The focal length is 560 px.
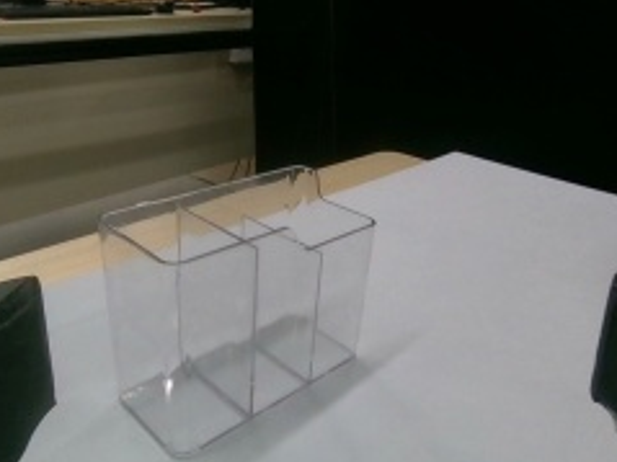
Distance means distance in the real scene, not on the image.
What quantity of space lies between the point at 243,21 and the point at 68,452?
1.719m

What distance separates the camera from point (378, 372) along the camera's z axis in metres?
0.312

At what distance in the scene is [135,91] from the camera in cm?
166.1

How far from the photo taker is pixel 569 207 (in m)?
0.573

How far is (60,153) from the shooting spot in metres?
1.527

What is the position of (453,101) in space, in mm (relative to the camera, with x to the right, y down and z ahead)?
(382, -343, 1540)

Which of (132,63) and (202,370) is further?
(132,63)

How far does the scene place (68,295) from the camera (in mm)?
362

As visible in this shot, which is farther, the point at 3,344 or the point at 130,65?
the point at 130,65

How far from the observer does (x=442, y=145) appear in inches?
62.80

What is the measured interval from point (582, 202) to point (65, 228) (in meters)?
1.437

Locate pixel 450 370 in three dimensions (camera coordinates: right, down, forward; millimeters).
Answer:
(80, 79, 319)

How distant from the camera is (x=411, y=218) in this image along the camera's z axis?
0.526 m

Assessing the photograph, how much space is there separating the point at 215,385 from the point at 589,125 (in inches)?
50.77

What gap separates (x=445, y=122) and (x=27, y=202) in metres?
1.170

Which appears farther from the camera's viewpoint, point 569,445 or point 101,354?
point 101,354

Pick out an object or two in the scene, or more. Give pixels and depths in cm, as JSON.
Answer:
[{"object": "organizer", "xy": [241, 303], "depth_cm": 23.3}]

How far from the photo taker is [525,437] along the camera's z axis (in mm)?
275
